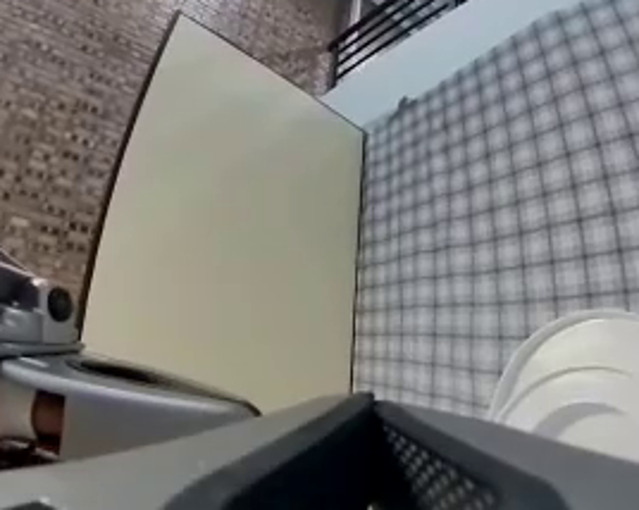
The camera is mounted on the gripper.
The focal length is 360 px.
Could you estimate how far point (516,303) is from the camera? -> 29.5 inches.
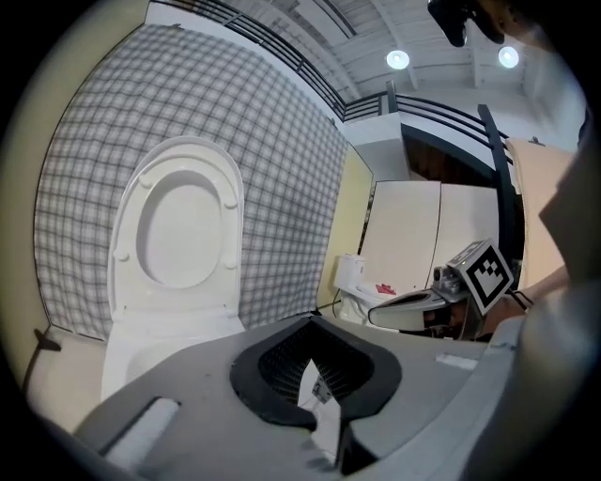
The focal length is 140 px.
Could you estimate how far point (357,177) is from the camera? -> 55.2 inches.
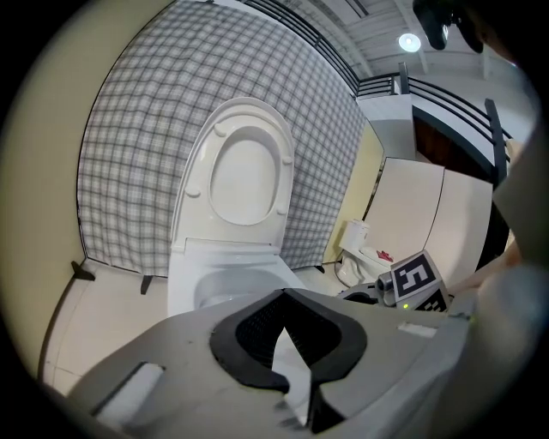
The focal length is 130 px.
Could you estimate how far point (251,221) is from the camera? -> 17.3 inches.
